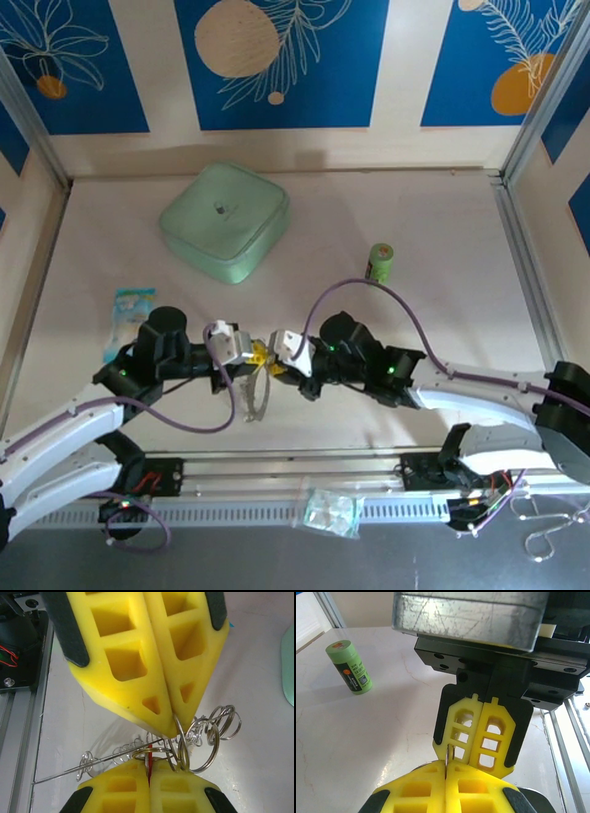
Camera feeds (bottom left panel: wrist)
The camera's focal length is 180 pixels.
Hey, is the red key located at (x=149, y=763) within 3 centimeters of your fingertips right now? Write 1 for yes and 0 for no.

1

